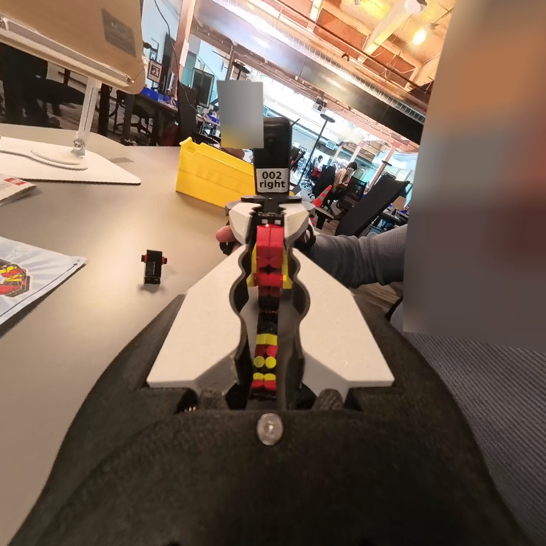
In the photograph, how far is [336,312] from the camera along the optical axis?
86 mm

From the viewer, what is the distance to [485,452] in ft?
0.644

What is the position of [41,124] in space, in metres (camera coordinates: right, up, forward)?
(-2.161, 1.392, 2.142)

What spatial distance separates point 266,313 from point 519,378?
23.1 cm

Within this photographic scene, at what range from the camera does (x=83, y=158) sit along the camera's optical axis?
17.91 inches

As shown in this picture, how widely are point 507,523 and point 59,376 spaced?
0.212 metres

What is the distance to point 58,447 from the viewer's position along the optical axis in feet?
0.404

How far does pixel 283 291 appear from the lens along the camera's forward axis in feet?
1.195

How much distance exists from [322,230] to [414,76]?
4048 millimetres

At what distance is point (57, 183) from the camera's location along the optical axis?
34.6 cm

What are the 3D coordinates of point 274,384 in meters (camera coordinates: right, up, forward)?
(0.001, -0.062, 0.128)

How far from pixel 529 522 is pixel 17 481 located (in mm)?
331

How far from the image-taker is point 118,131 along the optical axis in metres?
3.572

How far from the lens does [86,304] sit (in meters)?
0.200

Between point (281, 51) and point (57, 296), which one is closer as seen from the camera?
point (57, 296)

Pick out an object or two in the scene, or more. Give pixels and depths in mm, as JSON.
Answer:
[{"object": "grey table", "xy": [88, 224], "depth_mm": 295}]

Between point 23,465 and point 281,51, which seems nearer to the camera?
point 23,465

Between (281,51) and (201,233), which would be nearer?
(201,233)
